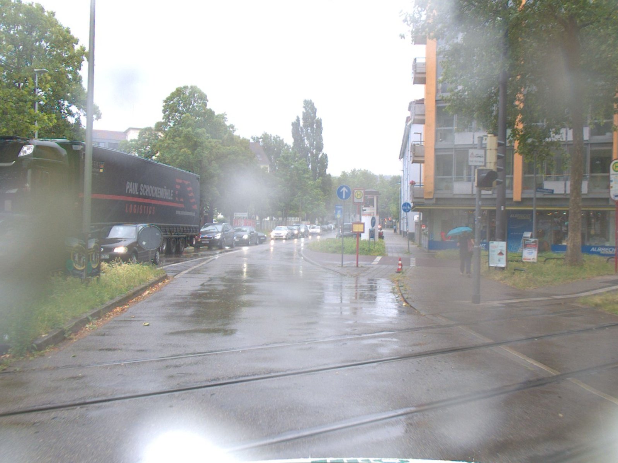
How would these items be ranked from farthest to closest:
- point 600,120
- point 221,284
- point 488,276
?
point 221,284 > point 600,120 > point 488,276

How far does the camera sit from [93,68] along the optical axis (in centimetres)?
1219

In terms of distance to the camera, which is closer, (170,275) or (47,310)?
(47,310)

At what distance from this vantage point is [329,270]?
25.0 metres

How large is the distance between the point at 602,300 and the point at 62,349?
37.7 ft

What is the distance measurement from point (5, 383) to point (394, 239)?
61.6 feet

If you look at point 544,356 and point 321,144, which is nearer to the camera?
point 544,356

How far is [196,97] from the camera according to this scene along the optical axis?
68009 mm

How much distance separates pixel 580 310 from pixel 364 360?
6.89 meters

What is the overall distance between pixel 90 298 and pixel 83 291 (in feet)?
2.11

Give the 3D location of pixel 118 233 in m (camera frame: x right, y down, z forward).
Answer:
(-6.34, 0.07, 20.98)

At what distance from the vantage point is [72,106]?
3776cm

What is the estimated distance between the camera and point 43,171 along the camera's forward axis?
748 inches

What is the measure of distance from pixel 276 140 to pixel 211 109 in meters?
43.0

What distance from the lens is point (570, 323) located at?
1070 centimetres

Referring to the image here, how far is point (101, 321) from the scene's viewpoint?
32.4 feet

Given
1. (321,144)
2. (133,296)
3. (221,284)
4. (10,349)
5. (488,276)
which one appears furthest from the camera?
(221,284)

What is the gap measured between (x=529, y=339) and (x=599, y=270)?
13.3 meters

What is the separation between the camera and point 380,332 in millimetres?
9429

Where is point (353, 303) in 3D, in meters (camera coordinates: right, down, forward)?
(1.79, 2.76, 25.07)

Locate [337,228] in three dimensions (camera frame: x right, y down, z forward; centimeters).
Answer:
(115, -11, 2503)

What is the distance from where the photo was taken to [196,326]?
9692 millimetres

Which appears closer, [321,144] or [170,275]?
[170,275]
